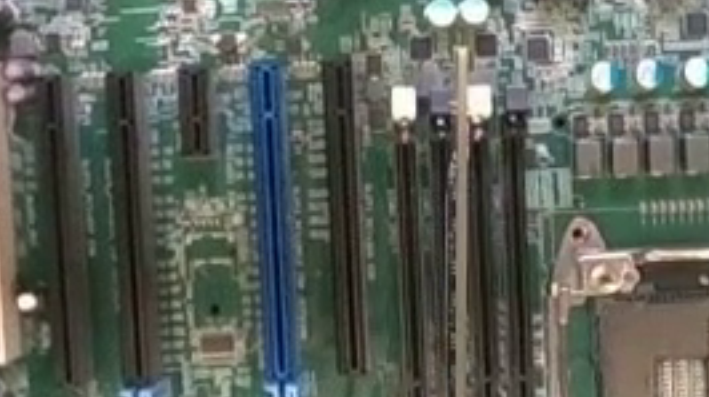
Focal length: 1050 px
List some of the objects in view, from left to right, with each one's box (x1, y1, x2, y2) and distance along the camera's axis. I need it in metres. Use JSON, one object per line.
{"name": "black RAM slot", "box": [40, 77, 91, 386], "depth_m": 0.296}
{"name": "black RAM slot", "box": [107, 72, 160, 384], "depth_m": 0.294}
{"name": "black RAM slot", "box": [176, 64, 216, 157], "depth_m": 0.294}
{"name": "black RAM slot", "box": [323, 59, 368, 376], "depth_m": 0.295}

